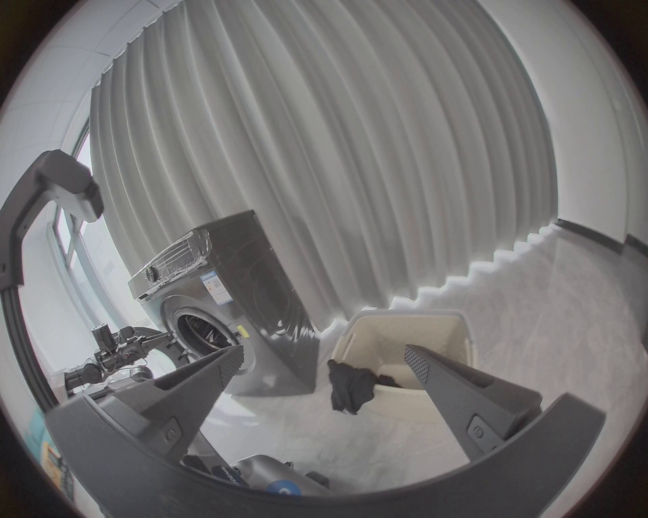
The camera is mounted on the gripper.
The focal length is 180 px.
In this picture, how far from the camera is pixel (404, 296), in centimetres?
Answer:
That's 99.3 centimetres.
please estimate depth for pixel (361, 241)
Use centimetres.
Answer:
Maybe 85.8 centimetres.
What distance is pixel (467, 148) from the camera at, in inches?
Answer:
About 25.8 inches.
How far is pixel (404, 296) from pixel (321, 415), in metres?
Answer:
Somewhere around 0.773 metres.
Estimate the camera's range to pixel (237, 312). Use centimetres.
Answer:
50.2 centimetres.
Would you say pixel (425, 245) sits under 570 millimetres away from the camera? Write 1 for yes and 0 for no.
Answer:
0
